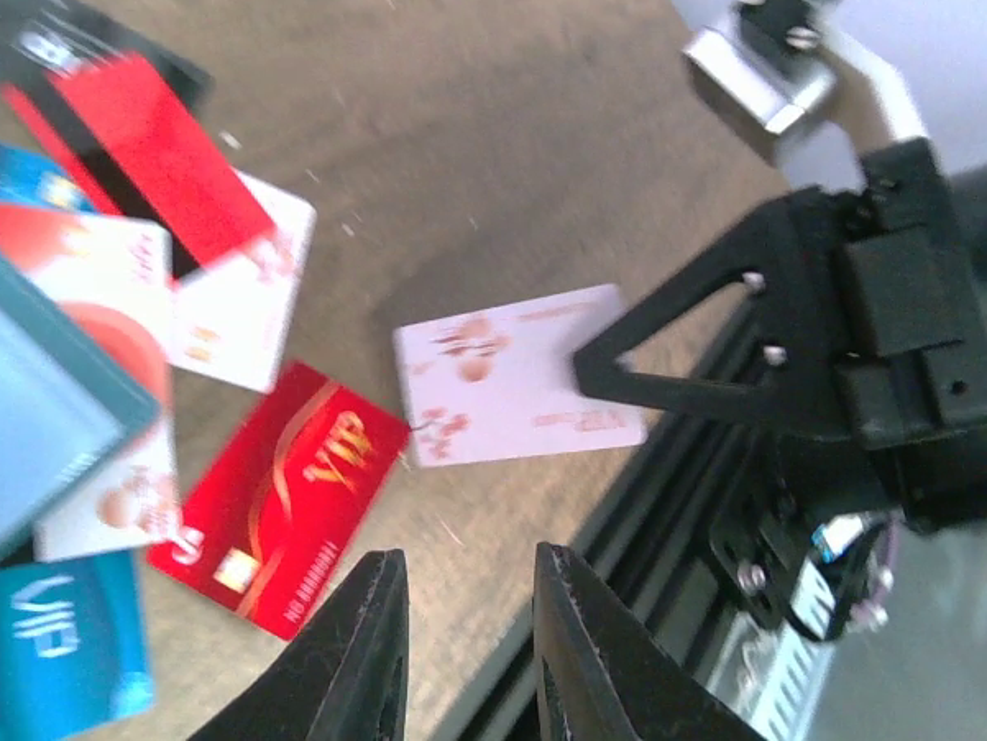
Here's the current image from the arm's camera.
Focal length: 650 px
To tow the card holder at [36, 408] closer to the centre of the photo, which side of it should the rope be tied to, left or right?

right

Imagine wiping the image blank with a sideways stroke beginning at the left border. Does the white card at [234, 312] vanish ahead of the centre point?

yes

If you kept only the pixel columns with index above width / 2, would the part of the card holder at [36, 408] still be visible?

no

